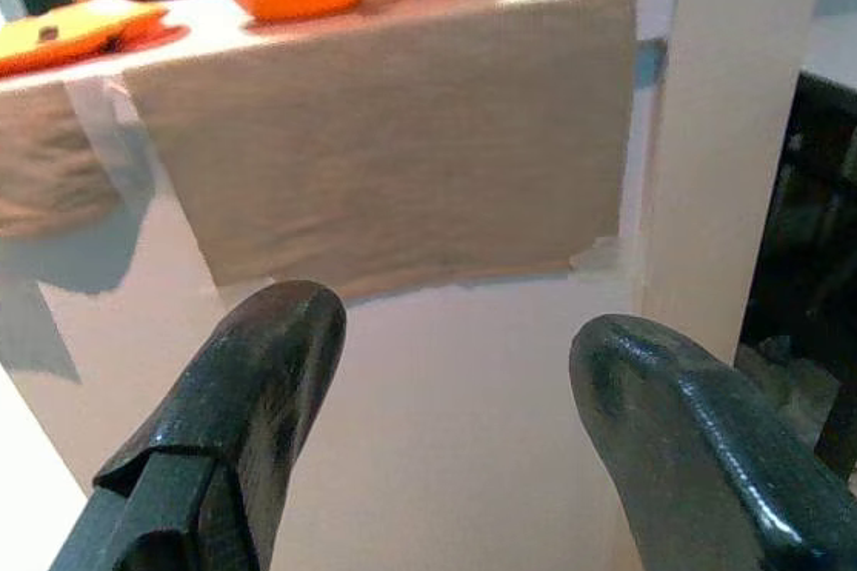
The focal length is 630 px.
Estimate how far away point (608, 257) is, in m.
0.508
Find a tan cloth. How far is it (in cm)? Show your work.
Position in the image: (406, 154)
Opposite edges: (180, 198), (628, 117)
Size in the image = sqrt((628 - 180)^2 + (198 - 117)^2) = 455 px
Physical size ≈ 32.5 cm
Distance from the camera = focal length * physical size / size in the image = 630 * 32.5 / 455 = 45.0 cm
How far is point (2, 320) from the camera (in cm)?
51.2
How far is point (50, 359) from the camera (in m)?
0.538
